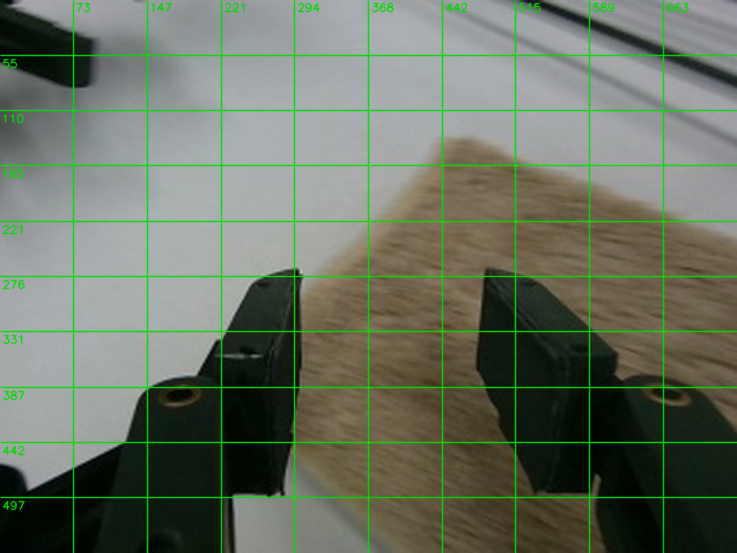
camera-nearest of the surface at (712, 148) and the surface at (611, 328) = The surface at (611, 328)
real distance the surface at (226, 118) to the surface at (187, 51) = 74 mm
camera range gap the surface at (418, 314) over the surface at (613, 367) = 101 mm
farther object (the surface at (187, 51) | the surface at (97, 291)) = The surface at (187, 51)
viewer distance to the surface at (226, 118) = 249 mm
